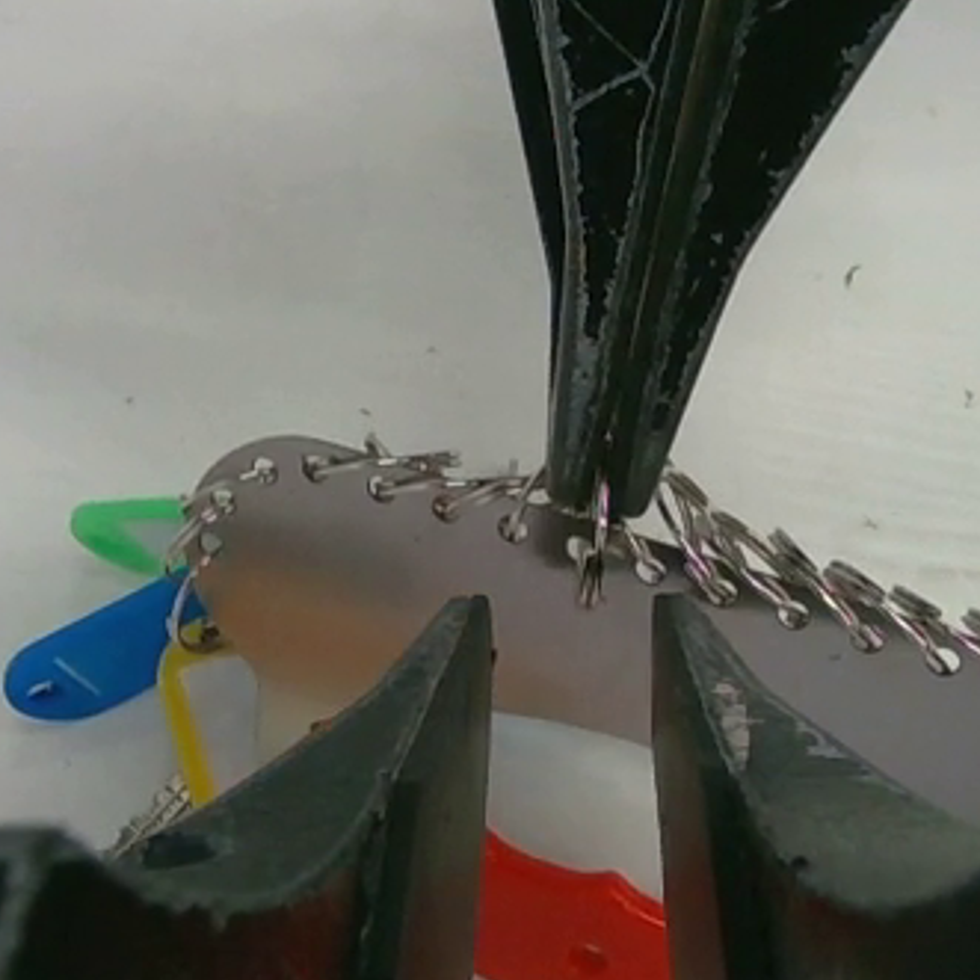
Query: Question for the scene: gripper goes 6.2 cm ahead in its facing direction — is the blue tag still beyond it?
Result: no
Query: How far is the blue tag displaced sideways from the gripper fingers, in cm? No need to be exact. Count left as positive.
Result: 8
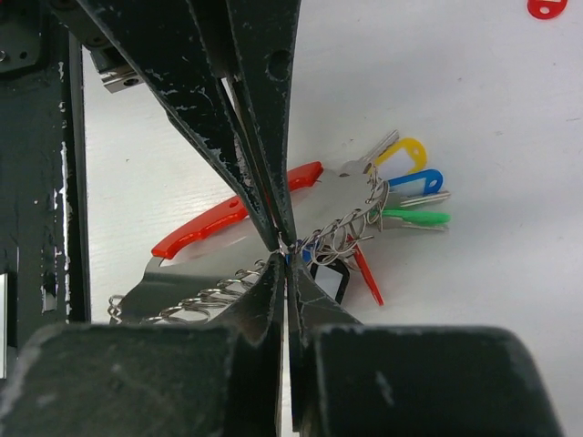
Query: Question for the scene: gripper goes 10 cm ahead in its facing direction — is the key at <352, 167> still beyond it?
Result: no
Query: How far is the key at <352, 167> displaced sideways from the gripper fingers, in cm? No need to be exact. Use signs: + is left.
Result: -4
